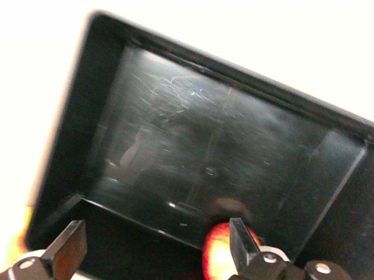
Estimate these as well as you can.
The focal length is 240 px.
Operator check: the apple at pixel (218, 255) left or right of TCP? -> right
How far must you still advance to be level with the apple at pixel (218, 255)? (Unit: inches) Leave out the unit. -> 3.7
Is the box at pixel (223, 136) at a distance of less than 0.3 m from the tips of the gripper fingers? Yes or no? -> yes
